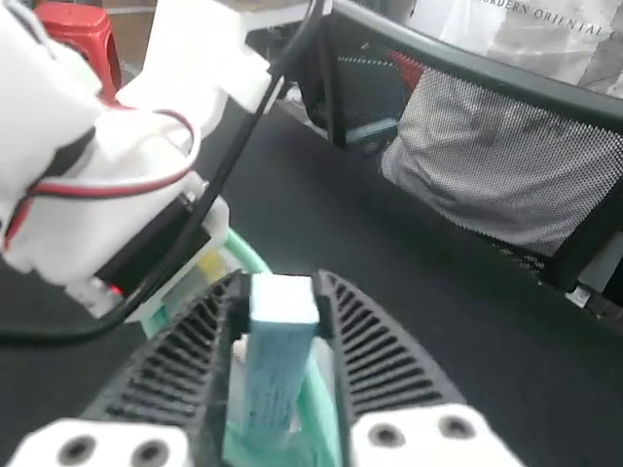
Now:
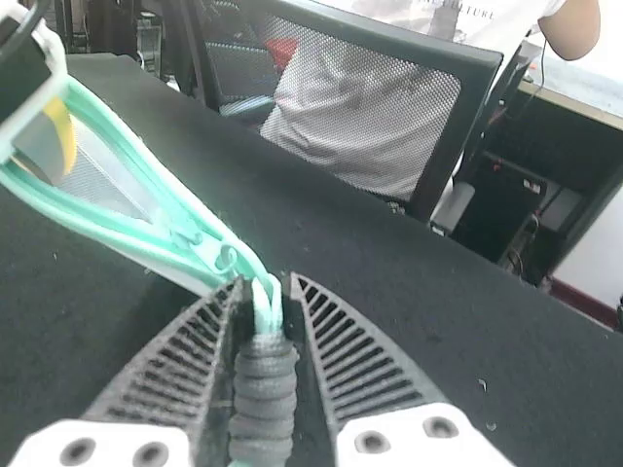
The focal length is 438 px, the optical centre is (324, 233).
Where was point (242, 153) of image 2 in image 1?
[363, 195]
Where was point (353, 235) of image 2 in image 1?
[483, 306]
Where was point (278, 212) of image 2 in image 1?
[400, 271]
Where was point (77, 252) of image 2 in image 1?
hidden
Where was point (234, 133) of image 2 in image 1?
[355, 171]
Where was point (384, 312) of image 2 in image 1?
[520, 415]
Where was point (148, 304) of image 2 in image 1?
hidden
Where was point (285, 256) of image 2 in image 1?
[406, 328]
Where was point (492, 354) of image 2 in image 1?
out of view
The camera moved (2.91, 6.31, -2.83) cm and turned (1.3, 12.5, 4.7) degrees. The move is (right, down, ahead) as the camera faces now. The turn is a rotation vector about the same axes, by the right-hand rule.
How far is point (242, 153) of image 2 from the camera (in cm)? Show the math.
In image 1: (363, 195)
Lens distortion: small
Corrected for the turn = (363, 195) rotated by (-1.3, -12.5, -4.7) degrees = (264, 206)
Parallax in y = 206 - 153 = 53 px
Pixels from centre = 206 - 233 = -27 px
Depth = (focal length × move down - pixels from centre × move ahead) / parallax = (438 × 6.31 - (-27) × (-2.83)) / 53 = (2763.78 - 76.41) / 53 = 2687.37 / 53 = 50.7 cm
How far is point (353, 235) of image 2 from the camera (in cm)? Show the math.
In image 1: (483, 306)
Lens distortion: small
Corrected for the turn = (483, 306) rotated by (-1.3, -12.5, -4.7) degrees = (387, 303)
Parallax in y = 303 - 235 = 68 px
Pixels from centre = 303 - 233 = 70 px
Depth = (focal length × move down - pixels from centre × move ahead) / parallax = (438 × 6.31 - 70 × (-2.83)) / 68 = (2763.78 - (-198.1)) / 68 = 2961.88 / 68 = 43.6 cm
